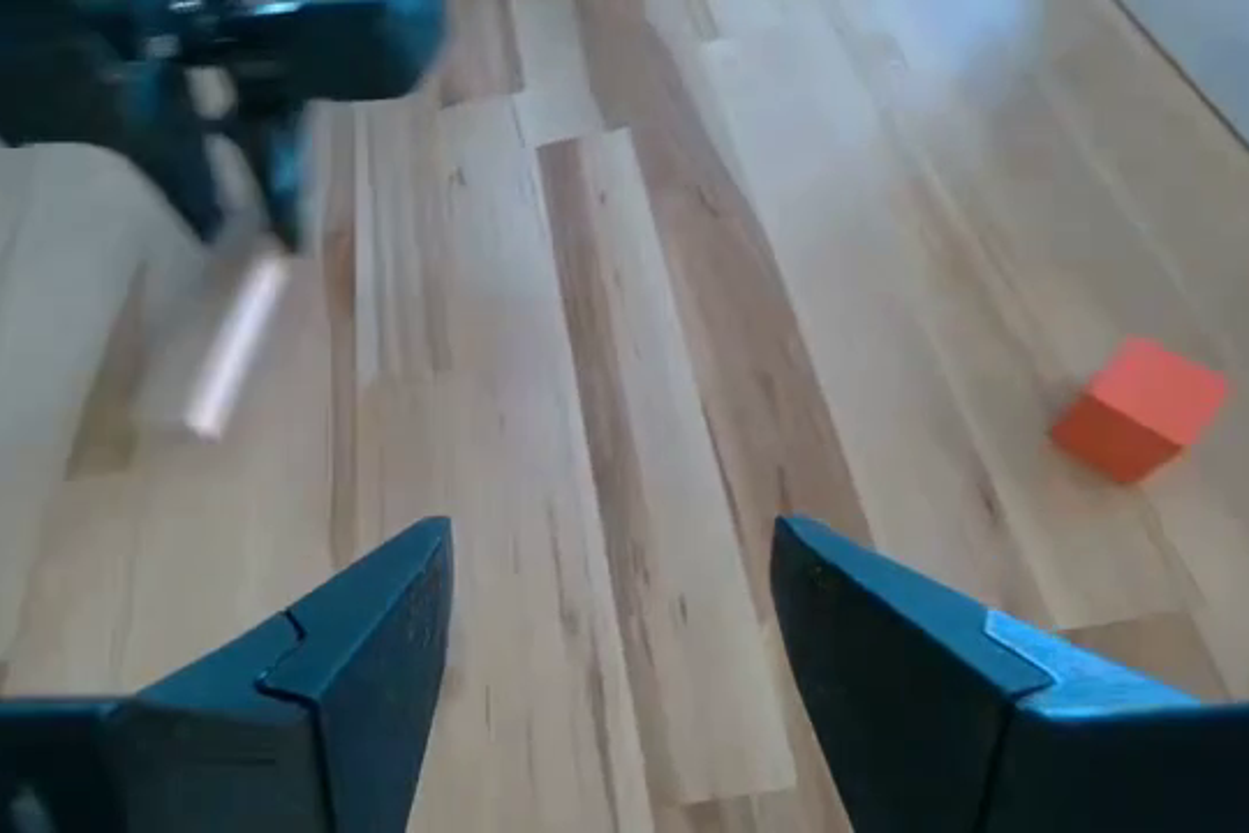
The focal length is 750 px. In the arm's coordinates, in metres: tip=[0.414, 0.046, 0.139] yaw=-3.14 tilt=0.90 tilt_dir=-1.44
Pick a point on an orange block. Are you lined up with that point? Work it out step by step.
Orange block: pixel (1139, 410)
Going straight down, the gripper lands at: (659, 710)
Offset right in the image ≈ 0.150 m
Offset up in the image ≈ 0.077 m
Image right, in the arm's axes = (cos(yaw), sin(yaw)) = (cos(-3.14), sin(-3.14)) = (-1.000, -0.002)
Image up, in the arm's axes = (-sin(yaw), cos(yaw)) = (0.002, -1.000)
Move = offset right × image right + offset up × image up = 0.150 × (-1.000, -0.002) + 0.077 × (0.002, -1.000) = (-0.150, -0.077) m
Goal = tip + move = (0.414, 0.046) + (-0.150, -0.077) = (0.264, -0.031) m
Distance to move = √((-0.150)² + (-0.077)²) = 0.169 m
Lined up (within 0.02 m)? 0.169 ≥ 0.02, so no
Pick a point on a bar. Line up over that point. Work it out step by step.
Bar: pixel (234, 348)
Going straight down, the gripper lands at: (659, 710)
Offset right in the image ≈ -0.170 m
Offset up in the image ≈ 0.148 m
Image right, in the arm's axes = (cos(yaw), sin(yaw)) = (cos(-3.14), sin(-3.14)) = (-1.000, -0.002)
Image up, in the arm's axes = (-sin(yaw), cos(yaw)) = (0.002, -1.000)
Move = offset right × image right + offset up × image up = -0.170 × (-1.000, -0.002) + 0.148 × (0.002, -1.000) = (0.170, -0.148) m
Goal = tip + move = (0.414, 0.046) + (0.170, -0.148) = (0.584, -0.102) m
Distance to move = √(0.170² + (-0.148)²) = 0.225 m
Lined up before the move (within 0.02 m)? 0.225 ≥ 0.02, so no
